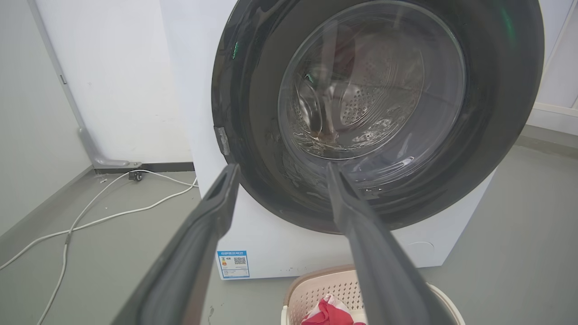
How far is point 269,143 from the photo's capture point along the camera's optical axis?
0.382 metres

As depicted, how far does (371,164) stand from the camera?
1.491ft

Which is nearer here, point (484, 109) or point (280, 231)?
point (484, 109)

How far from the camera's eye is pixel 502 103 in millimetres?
336

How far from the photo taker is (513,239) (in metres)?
0.707

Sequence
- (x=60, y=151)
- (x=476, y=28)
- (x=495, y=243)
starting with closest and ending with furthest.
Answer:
(x=476, y=28), (x=495, y=243), (x=60, y=151)

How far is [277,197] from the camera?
418 millimetres

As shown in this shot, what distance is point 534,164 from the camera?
1.116m

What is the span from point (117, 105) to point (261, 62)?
977 millimetres

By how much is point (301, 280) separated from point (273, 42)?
45.4cm

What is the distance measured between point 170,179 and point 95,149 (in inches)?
15.49

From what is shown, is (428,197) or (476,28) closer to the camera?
(476,28)

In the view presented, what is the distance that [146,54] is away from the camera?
871 mm

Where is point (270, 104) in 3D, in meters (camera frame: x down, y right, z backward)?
(-0.079, -0.029, -0.358)

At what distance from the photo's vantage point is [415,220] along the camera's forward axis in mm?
442

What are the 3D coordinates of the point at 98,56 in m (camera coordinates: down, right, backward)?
(-0.393, -0.766, -0.861)

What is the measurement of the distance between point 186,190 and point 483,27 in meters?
1.101

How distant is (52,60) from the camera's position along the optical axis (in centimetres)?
84.5

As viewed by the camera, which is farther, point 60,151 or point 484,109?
point 60,151

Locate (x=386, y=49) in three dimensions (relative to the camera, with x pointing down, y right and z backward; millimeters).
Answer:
(-170, 159, -359)

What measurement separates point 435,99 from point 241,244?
50.2cm

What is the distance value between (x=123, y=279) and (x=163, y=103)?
2.284 feet

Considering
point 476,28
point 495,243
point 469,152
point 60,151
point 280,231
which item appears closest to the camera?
point 476,28
